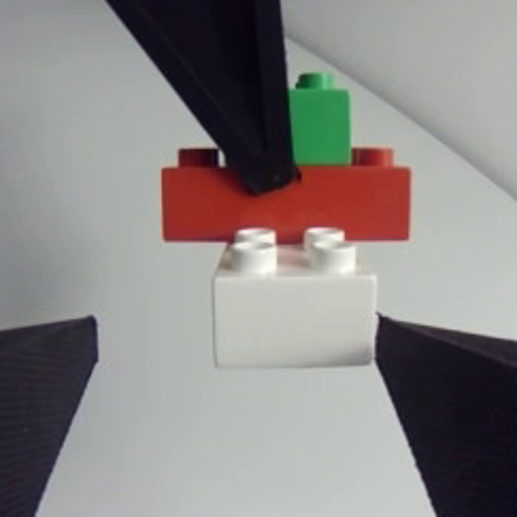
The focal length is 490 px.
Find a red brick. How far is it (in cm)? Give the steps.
Position in the image: (284, 198)
Edge pixels: (162, 195), (409, 199)
Span in the image = √((409 − 162)² + (199 − 195)²) = 247 px
Actual span ≈ 6.3 cm
Distance from the camera = focal length × actual span / span in the image = 490 × 6.3 / 247 = 12.5 cm
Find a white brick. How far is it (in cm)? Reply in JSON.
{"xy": [298, 303], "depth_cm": 9.3}
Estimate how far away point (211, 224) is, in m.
0.121
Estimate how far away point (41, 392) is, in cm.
8.1
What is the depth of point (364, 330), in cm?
9.3
